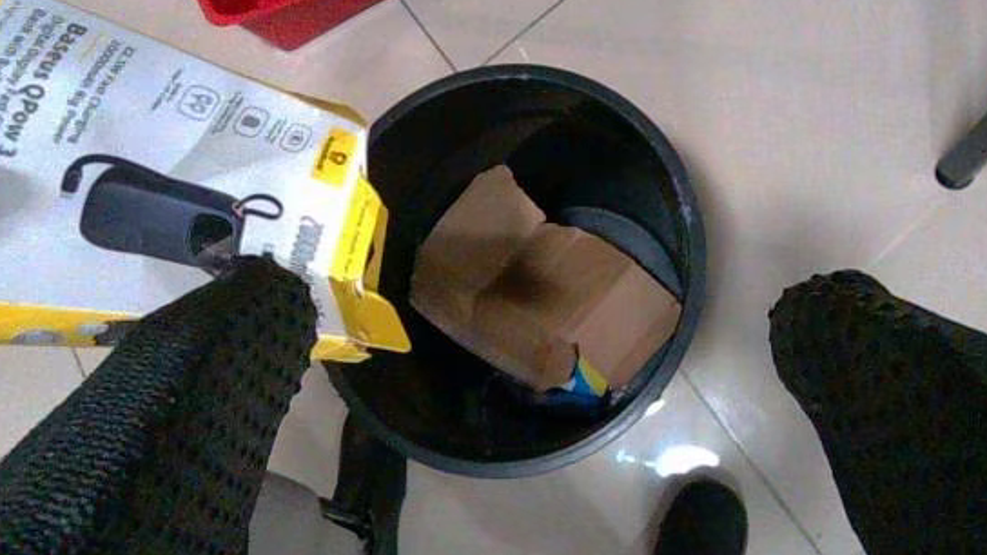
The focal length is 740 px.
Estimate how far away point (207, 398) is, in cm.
7.1
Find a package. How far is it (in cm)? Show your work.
Location: (532, 292)
Edge pixels: (439, 223), (638, 369)
Apparent size = sqrt((638 - 439)^2 + (369 - 223)^2) = 247 px
Real size: about 20.4 cm
Depth = focal length * real size / apparent size = 740 * 20.4 / 247 = 61.1 cm
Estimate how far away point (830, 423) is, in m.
0.090
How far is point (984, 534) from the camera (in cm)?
6.5
